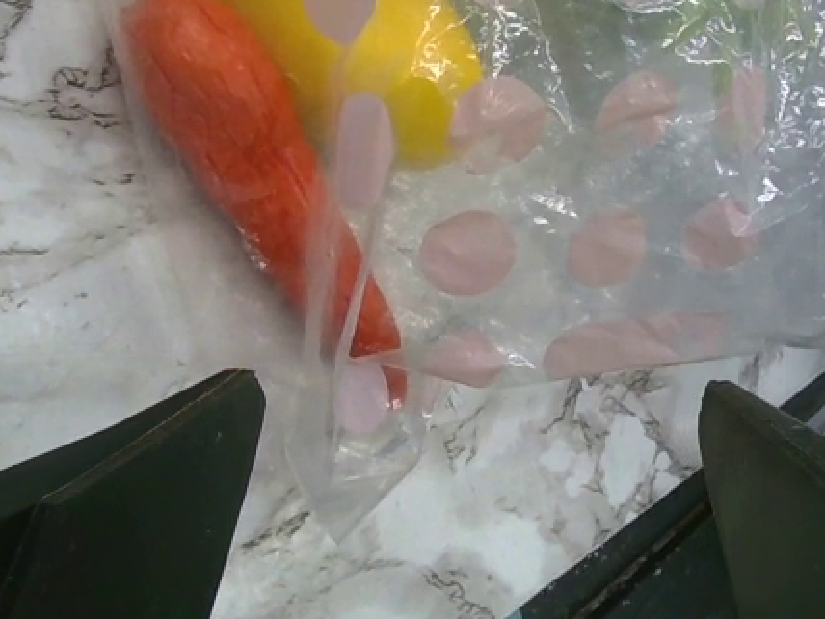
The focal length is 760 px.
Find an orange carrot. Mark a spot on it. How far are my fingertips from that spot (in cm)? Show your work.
Where the fingertips would meet: pixel (471, 399), depth ≈ 14.9 cm
Orange carrot: pixel (214, 91), depth ≈ 19.4 cm
Forward = object depth − fingertip depth = 19.4 − 14.9 = 4.5 cm
Right of the fingertips ≈ -6.8 cm
Down from the fingertips ≈ -7.4 cm
Total distance = √(forward² + right² + down²) = √(4.5² + (-6.8)² + (-7.4)²) = 11.0 cm
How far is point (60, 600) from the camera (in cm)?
8.4
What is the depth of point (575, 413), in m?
0.356
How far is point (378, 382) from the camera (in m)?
0.223
